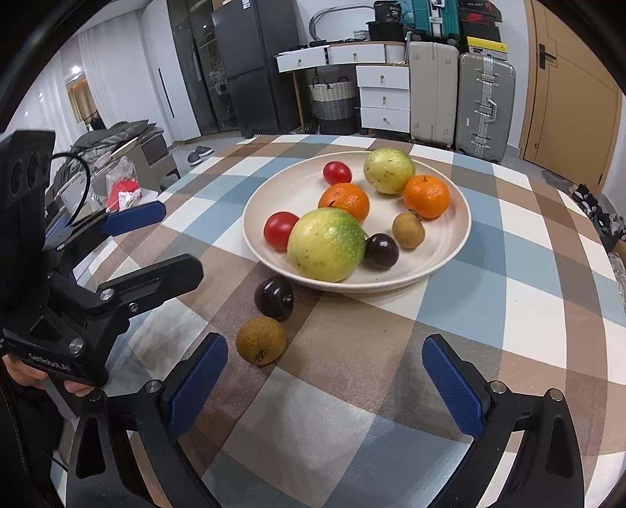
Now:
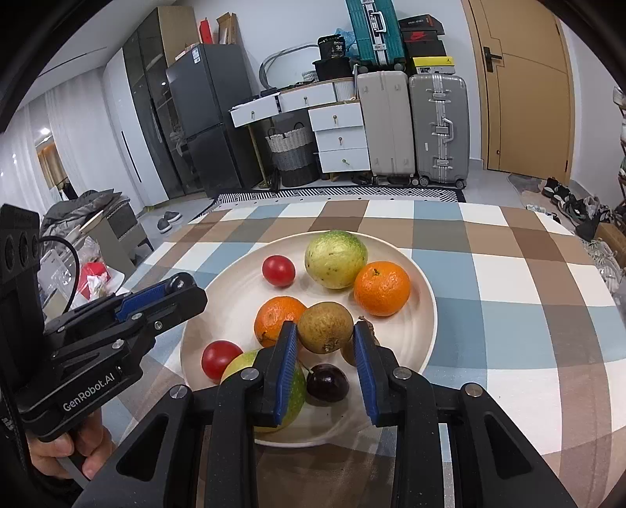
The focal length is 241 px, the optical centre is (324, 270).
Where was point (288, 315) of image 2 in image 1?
[353, 194]
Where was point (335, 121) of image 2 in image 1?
[381, 81]
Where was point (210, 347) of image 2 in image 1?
[274, 216]
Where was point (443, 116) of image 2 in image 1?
[489, 97]
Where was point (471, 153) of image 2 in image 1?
[510, 139]
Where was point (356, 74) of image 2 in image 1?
[409, 41]
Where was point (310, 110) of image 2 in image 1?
[358, 66]
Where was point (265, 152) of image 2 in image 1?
[306, 100]
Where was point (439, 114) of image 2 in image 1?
[485, 94]
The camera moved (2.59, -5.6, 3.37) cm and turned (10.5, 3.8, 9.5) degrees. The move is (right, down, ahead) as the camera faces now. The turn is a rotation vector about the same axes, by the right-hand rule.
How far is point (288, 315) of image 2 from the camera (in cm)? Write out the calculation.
Match in image 1: (353, 194)
Lens distortion: small
Corrected for the turn = (353, 194) rotated by (-10.5, -3.8, -9.5) degrees = (327, 238)
Disparity in y = 238 − 315 = -77 px
Pixels from centre = 238 − 270 = -32 px
Depth = (focal length × move down − pixels from centre × move ahead) / disparity = (241 × (-5.6) − (-32) × 3.37) / (-77) = (-1349.6 − (-107.84)) / (-77) = -1241.76 / (-77) = 16.1 cm
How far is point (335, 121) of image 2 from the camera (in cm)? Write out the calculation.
Match in image 1: (381, 81)
Lens distortion: too large to triangulate
Depth by eye ≈ 130.0 cm
